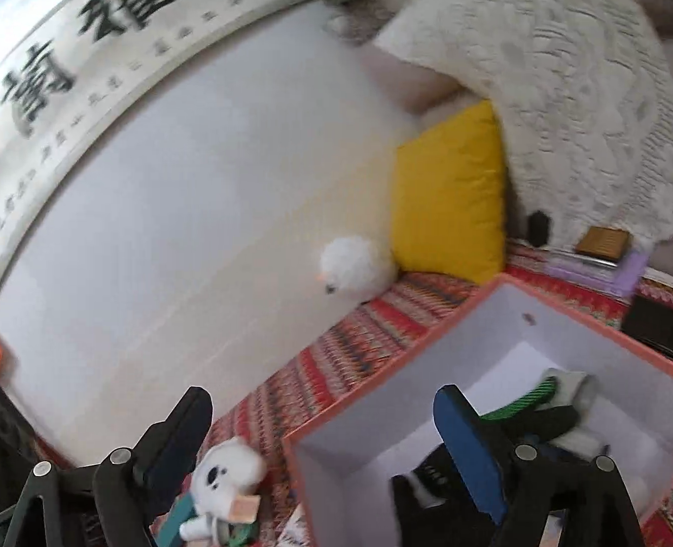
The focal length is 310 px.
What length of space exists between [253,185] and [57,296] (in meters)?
0.486

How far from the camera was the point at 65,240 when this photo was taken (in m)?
0.440

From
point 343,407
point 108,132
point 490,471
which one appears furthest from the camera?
point 108,132

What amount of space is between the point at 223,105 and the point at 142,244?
0.293 metres

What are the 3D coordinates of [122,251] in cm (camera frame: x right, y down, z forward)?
(-40.0, -5.1, 48.9)

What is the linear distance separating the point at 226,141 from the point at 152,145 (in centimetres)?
13.7

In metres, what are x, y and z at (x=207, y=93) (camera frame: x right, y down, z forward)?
(-0.219, -0.323, 0.450)

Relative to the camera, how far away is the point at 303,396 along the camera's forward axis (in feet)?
1.564

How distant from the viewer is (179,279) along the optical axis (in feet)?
1.755

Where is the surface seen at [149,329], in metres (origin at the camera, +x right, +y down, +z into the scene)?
(-0.376, 0.105, 0.543)

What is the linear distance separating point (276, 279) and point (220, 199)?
0.184 meters

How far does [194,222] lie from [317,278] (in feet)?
0.837

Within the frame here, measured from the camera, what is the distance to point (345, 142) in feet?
1.755

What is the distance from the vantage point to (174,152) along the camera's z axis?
46.7 cm

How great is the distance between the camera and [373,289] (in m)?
0.578

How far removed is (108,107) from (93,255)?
292mm

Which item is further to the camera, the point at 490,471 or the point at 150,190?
the point at 150,190

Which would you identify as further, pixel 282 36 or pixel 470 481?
pixel 282 36

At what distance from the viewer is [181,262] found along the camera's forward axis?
1.731 ft

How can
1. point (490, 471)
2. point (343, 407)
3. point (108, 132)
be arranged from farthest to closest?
point (108, 132) → point (343, 407) → point (490, 471)

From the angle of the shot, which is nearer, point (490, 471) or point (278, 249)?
point (490, 471)

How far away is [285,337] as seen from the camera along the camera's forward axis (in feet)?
2.023

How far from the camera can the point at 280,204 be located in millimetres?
543
